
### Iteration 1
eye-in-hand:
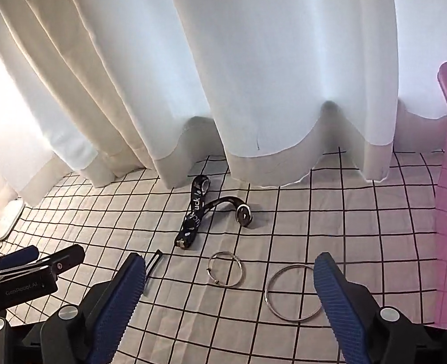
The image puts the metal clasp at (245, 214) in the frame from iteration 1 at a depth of 37.0 cm.

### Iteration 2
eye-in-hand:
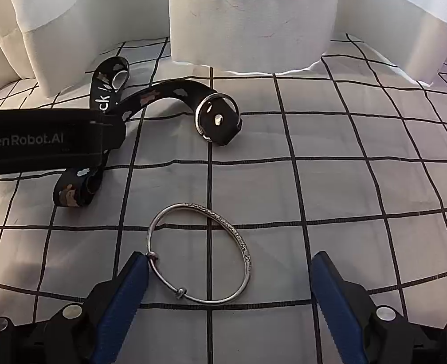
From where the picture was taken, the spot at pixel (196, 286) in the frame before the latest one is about 32.7 cm away.
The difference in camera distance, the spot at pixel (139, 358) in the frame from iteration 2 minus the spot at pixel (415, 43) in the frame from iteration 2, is -7.1 cm.
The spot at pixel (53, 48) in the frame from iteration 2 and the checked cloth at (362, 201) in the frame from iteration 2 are 24.5 cm apart.
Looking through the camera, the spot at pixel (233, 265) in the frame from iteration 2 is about 11.9 cm away.
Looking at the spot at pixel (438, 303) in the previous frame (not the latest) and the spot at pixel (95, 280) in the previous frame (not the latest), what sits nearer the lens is the spot at pixel (438, 303) in the previous frame (not the latest).
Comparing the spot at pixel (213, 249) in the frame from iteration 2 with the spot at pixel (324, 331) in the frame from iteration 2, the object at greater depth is the spot at pixel (213, 249) in the frame from iteration 2.
